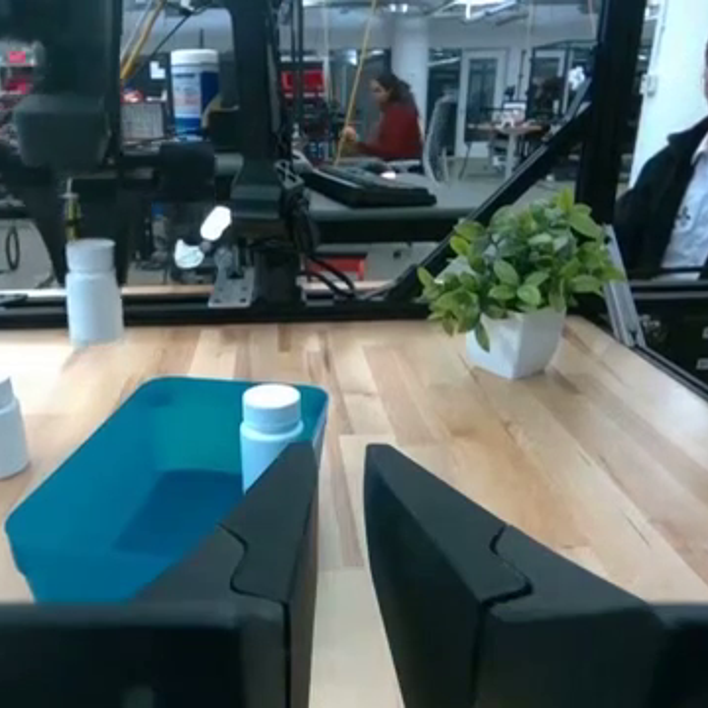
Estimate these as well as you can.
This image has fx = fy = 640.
Give the distance from the end effector fingertips to the white bottle near <270, 429>.
Answer:
24.7 centimeters
